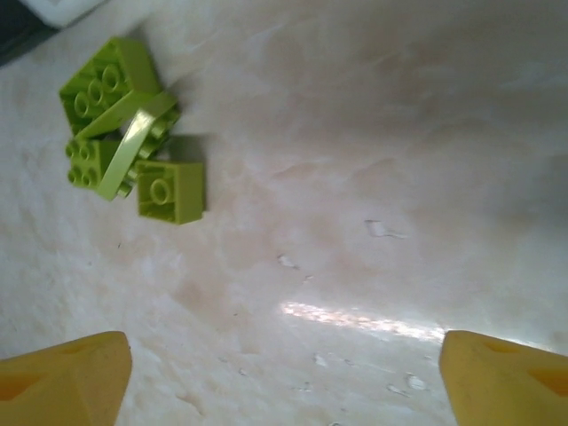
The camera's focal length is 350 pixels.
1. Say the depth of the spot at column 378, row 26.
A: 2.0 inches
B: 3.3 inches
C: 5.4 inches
C: 5.4 inches
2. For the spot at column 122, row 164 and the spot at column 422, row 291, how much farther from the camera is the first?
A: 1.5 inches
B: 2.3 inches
A: 1.5 inches
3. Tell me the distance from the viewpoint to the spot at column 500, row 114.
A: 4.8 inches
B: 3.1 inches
A: 4.8 inches
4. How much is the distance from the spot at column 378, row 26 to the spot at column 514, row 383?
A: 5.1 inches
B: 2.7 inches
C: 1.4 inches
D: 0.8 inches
A: 5.1 inches
